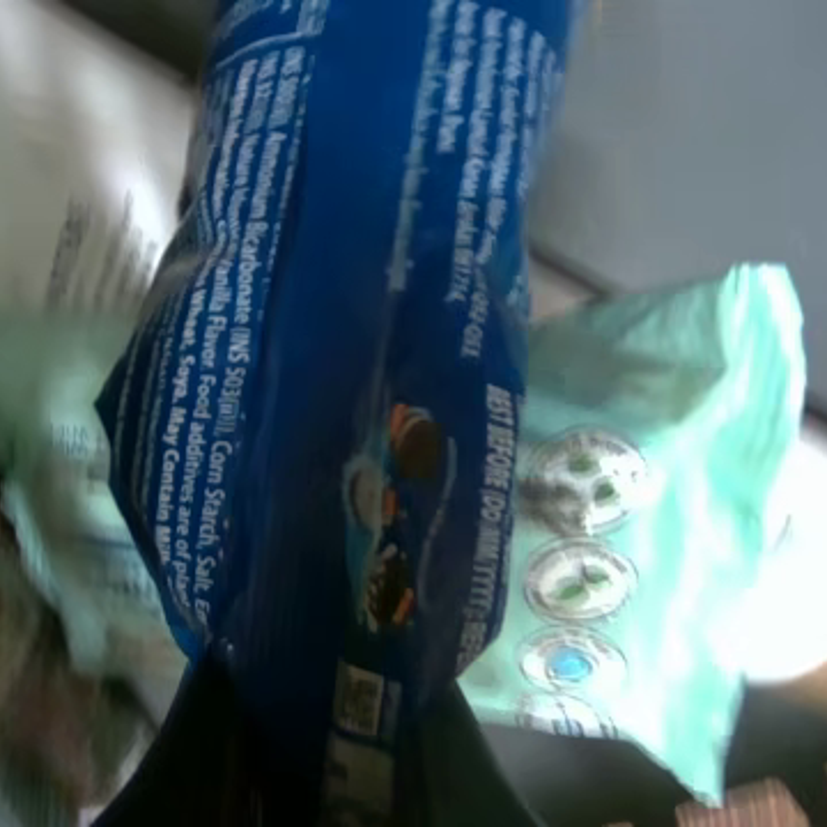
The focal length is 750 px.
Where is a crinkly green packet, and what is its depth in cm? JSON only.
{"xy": [662, 412], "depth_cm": 10.2}
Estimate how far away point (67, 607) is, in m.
0.14
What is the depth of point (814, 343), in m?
0.16
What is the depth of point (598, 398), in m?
0.10
